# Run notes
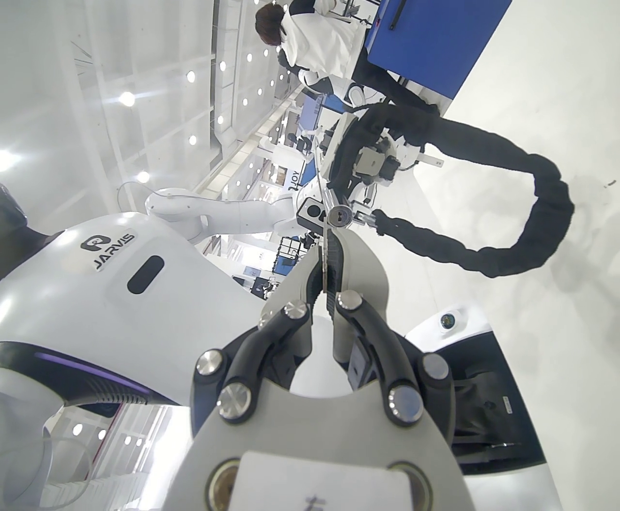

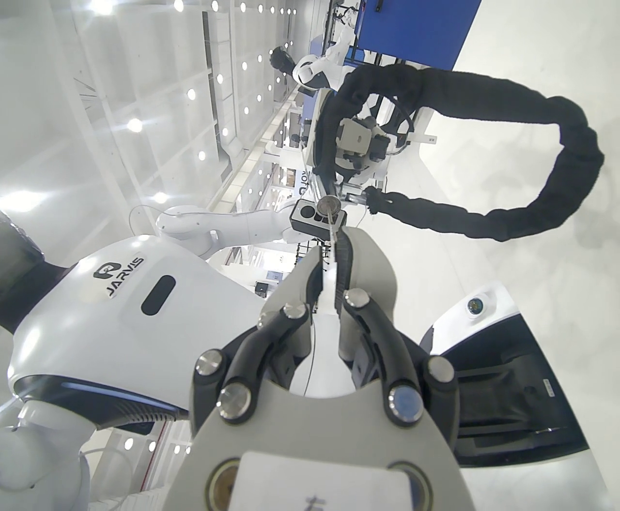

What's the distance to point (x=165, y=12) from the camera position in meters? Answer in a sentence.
From where the picture was taken, point (x=165, y=12) is about 3.22 metres away.
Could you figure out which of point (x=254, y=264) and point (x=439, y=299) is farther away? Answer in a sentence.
Depth comparison of point (x=254, y=264) and point (x=439, y=299): the farther is point (x=254, y=264).
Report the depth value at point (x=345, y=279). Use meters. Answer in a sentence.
Point (x=345, y=279) is at a depth of 0.10 metres.
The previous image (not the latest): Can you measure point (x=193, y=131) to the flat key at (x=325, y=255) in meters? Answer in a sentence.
The real-world distance between point (x=193, y=131) and the flat key at (x=325, y=255) is approximately 5.72 metres.
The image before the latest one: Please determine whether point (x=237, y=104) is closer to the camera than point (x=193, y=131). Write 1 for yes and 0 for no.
0
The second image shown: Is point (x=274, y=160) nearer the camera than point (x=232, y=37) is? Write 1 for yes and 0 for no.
0
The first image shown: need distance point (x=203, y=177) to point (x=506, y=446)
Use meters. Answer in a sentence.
The vector from point (x=203, y=177) to point (x=506, y=446) has a length of 6.22 metres.
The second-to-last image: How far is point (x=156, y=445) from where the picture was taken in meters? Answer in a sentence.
The z-distance from the camera to point (x=156, y=445) is 3.85 metres.
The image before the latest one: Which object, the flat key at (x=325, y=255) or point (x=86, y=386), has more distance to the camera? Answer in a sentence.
Of the flat key at (x=325, y=255) and point (x=86, y=386), the more distant from the viewpoint is point (x=86, y=386).
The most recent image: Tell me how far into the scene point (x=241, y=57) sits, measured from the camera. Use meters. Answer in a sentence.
Point (x=241, y=57) appears at a camera distance of 5.21 metres.
